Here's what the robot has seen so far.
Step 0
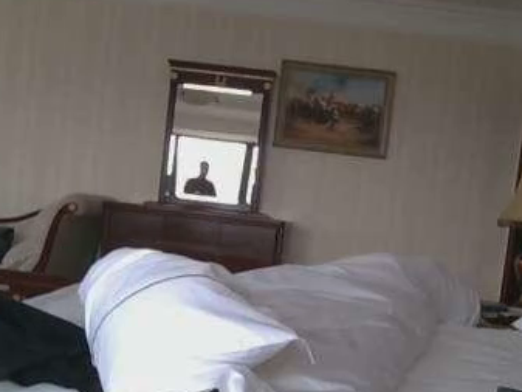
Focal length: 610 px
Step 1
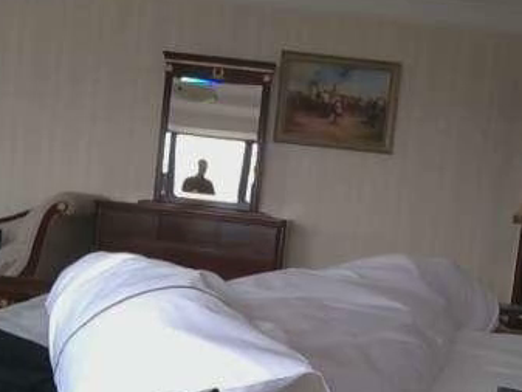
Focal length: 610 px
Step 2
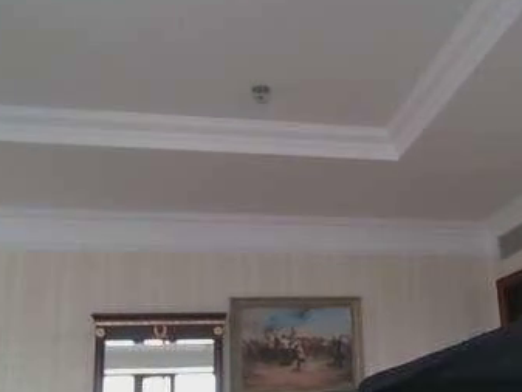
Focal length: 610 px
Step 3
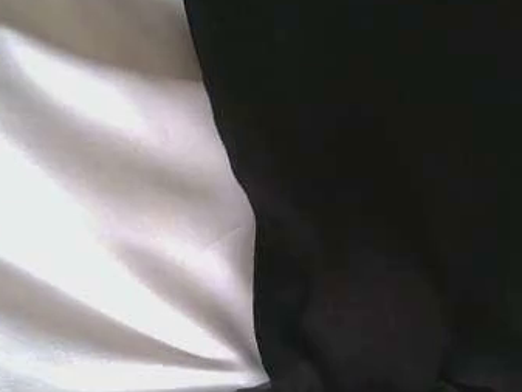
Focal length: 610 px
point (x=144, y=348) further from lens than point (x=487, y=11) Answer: nope
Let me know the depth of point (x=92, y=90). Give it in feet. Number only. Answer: 0.7
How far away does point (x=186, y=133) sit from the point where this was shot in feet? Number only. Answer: 0.7
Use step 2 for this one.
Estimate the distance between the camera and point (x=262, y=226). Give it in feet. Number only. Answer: 12.4
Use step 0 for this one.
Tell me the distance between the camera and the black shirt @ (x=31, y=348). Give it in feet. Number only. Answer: 3.5
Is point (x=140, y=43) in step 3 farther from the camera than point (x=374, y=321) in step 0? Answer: nope
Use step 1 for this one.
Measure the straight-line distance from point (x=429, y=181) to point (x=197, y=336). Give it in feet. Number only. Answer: 11.8
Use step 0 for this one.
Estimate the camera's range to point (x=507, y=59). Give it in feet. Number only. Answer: 13.7
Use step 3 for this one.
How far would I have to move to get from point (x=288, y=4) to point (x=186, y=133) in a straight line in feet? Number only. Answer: 0.3
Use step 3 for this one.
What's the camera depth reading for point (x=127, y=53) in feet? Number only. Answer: 0.7
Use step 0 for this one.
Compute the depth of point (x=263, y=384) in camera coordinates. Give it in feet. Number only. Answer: 2.7
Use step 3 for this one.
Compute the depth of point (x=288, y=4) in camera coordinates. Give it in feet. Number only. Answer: 0.9
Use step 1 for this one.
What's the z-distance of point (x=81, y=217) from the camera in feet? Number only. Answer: 12.2
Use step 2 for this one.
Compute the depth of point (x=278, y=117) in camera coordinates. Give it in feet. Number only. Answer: 9.3
